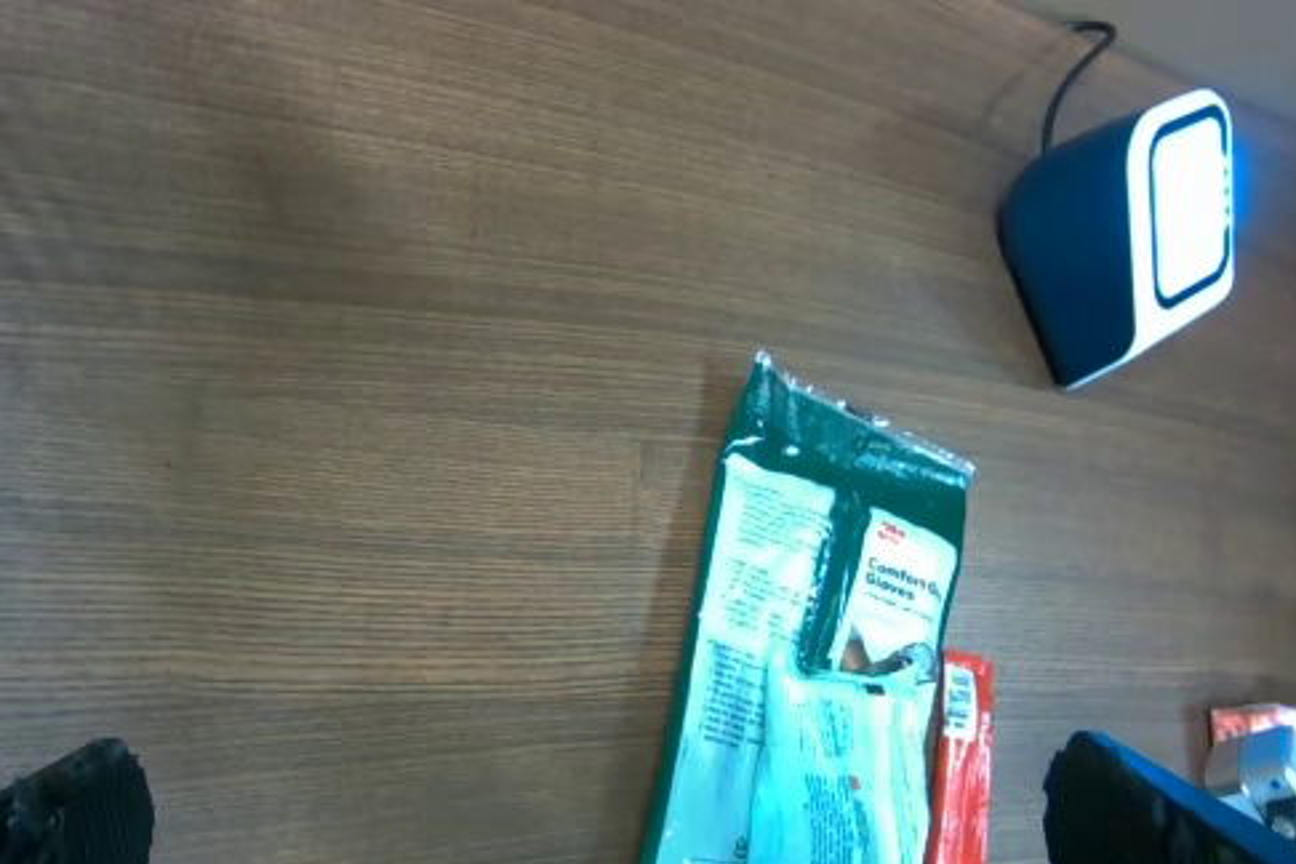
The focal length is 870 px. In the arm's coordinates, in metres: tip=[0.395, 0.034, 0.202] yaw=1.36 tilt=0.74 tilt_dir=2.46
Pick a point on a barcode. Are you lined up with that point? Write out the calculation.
Barcode: at (961, 681)
Where the gripper would land if lowered vertically: (349, 687)
Error right in the picture: about 0.271 m
Error up in the picture: about 0.002 m
Picture right, in the arm's axes = (cos(yaw), sin(yaw)) = (cos(1.36), sin(1.36)) = (0.209, 0.978)
Picture up, in the arm's axes = (-sin(yaw), cos(yaw)) = (-0.978, 0.209)
Move = error right * picture right + error up * picture up = 0.271 * (0.209, 0.978) + 0.002 * (-0.978, 0.209) = (0.055, 0.265) m
Target = tip + move = (0.395, 0.034) + (0.055, 0.265) = (0.450, 0.299) m
Length of the move = sqrt(0.055^2 + 0.265^2) = 0.271 m
Lined up (within 0.02 m)? 0.271 >= 0.02, so no
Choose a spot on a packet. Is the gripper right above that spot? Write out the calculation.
Packet: at (790, 812)
Where the gripper would land if lowered vertically: (349, 687)
Error right in the picture: about 0.156 m
Error up in the picture: about -0.043 m
Picture right, in the arm's axes = (cos(yaw), sin(yaw)) = (cos(1.36), sin(1.36)) = (0.209, 0.978)
Picture up, in the arm's axes = (-sin(yaw), cos(yaw)) = (-0.978, 0.209)
Move = error right * picture right + error up * picture up = 0.156 * (0.209, 0.978) + (-0.043) * (-0.978, 0.209) = (0.075, 0.144) m
Target = tip + move = (0.395, 0.034) + (0.075, 0.144) = (0.470, 0.178) m
Length of the move = sqrt(0.075^2 + 0.144^2) = 0.162 m
Lined up (within 0.02 m)? 0.162 >= 0.02, so no
